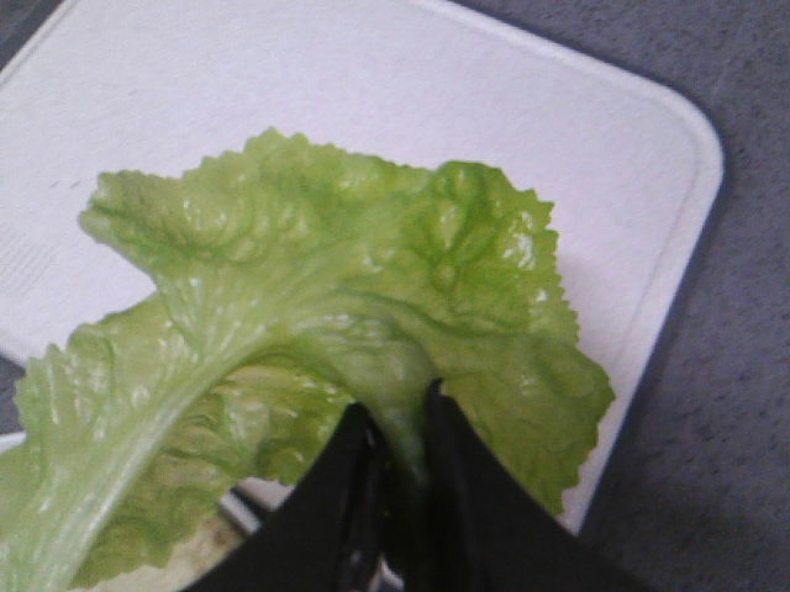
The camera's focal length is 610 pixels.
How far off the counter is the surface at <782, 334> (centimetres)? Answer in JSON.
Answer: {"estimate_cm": 0.0}
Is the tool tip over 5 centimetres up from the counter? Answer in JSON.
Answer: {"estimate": true}
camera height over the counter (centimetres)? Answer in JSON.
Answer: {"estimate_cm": 22.9}
